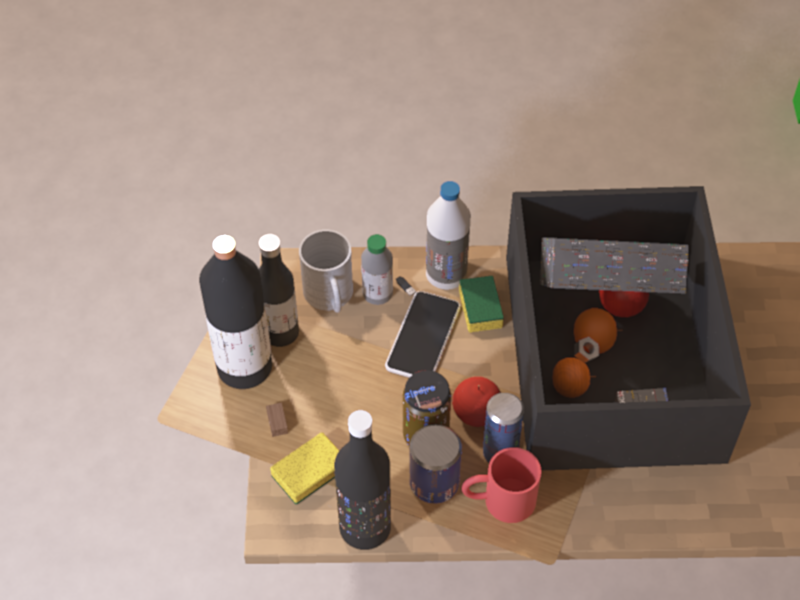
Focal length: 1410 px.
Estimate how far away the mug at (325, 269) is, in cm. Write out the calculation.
Actual size ≈ 12.7 cm
Opposite edges: (324, 230), (327, 309)
Apparent size = sqrt((327 - 324)^2 + (309 - 230)^2) = 79 px
Distance = focal length * actual size / apparent size = 1410 * 12.7 / 79 = 226.7 cm
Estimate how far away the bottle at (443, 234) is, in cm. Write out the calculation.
Actual size ≈ 6.6 cm
Opposite edges: (427, 234), (469, 235)
Apparent size = sqrt((469 - 427)^2 + (235 - 234)^2) = 42 px
Distance = focal length * actual size / apparent size = 1410 * 6.6 / 42 = 221.6 cm
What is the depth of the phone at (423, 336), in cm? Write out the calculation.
Actual size ≈ 7.8 cm
Opposite edges: (401, 327), (445, 345)
Apparent size = sqrt((445 - 401)^2 + (345 - 327)^2) = 48 px
Distance = focal length * actual size / apparent size = 1410 * 7.8 / 48 = 229.1 cm
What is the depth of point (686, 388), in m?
2.18
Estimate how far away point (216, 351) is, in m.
2.12
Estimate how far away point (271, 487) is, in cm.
208.4
